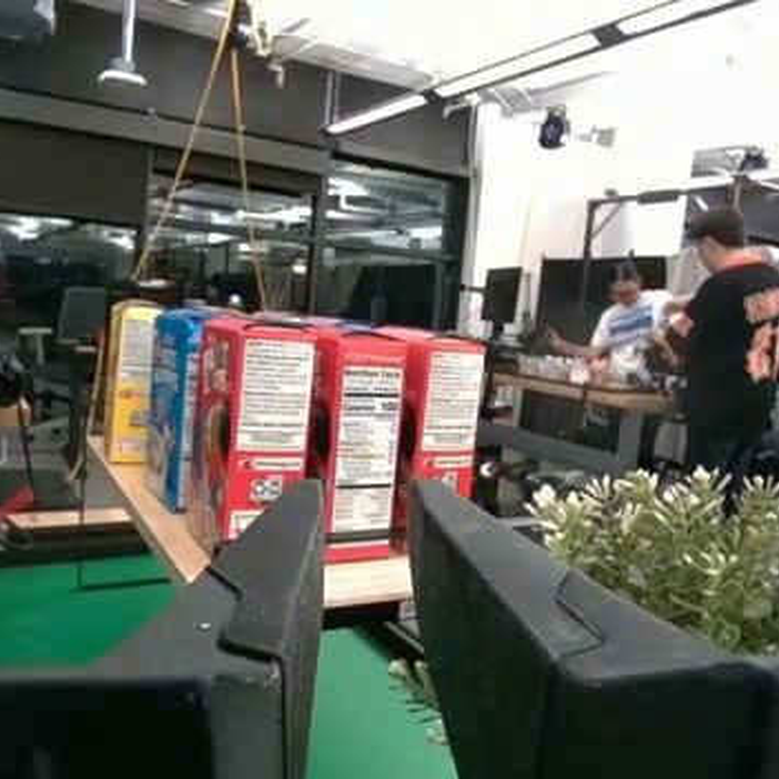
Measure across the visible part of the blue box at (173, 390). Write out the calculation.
Physical size ≈ 12.3 cm
Opposite edges: (158, 495), (186, 309)
Apparent size = √((186 - 158)² + (495 - 309)²) = 188 px
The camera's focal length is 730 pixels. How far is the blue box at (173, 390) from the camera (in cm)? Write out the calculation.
Distance = focal length · physical size / apparent size = 730 · 12.3 / 188 = 47.8 cm
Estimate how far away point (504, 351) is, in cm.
409.4
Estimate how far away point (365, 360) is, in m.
0.369
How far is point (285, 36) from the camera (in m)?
4.688
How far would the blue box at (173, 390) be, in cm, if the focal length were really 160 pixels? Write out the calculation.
Distance = focal length · physical size / apparent size = 160 · 12.3 / 188 = 10.5 cm
